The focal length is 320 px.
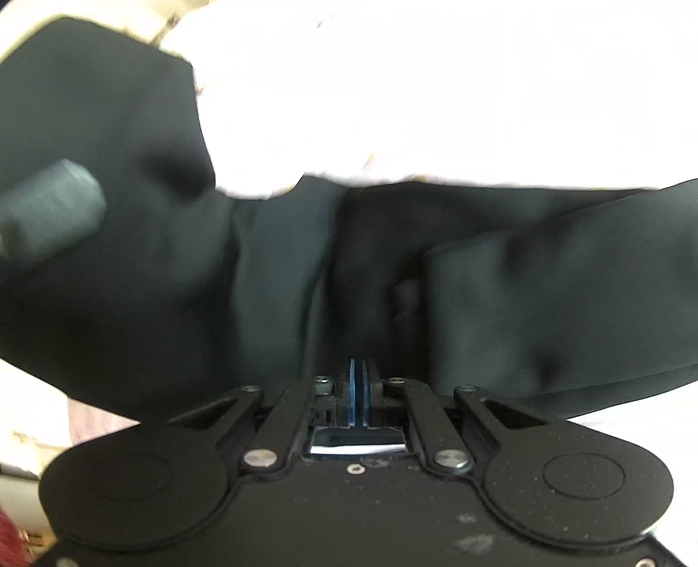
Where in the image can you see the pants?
(174, 271)

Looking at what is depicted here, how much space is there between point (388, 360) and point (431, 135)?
18.6 cm

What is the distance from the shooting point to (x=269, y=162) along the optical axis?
336mm

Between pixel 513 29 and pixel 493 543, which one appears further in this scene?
pixel 513 29

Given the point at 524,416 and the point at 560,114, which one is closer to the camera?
the point at 524,416

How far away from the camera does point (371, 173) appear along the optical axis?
26.2cm

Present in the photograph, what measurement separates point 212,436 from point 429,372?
0.139m

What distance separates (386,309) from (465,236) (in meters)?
0.068

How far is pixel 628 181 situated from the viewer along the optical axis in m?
0.163

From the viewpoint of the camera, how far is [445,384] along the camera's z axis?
0.564ft

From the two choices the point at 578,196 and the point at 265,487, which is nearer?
the point at 265,487

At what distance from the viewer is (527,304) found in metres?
0.172

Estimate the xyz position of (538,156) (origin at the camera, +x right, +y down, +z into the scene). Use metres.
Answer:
(0.134, -0.098, 0.202)

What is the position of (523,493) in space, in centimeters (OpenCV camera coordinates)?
(2.9, 3.6, 4.3)

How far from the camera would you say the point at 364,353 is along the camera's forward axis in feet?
0.663

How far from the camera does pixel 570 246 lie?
0.167 m

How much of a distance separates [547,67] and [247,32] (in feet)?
1.776

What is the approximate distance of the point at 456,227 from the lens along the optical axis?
0.661 feet
